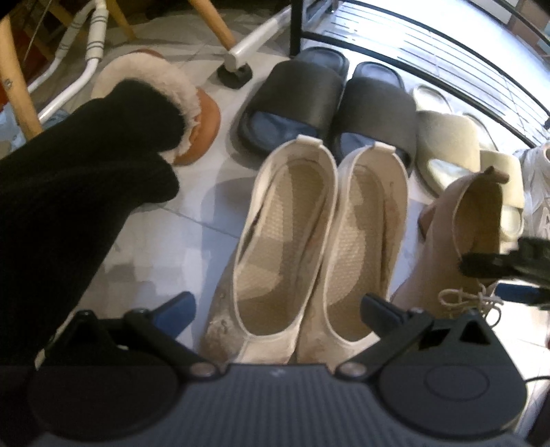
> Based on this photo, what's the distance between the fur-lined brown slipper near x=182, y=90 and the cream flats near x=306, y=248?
8.6 inches.
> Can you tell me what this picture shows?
Several pairs of shoes and slippers, including beige flats and dark slides, sit on a light floor near a black metal rack, with a black gripper in the foreground.
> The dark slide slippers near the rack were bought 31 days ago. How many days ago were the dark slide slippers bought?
The dark slide slippers were bought 31 days ago.
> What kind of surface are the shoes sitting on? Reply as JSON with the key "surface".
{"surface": "light tiled floor"}
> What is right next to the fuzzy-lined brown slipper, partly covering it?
A person's black-clothed leg or sleeve, or a black cloth
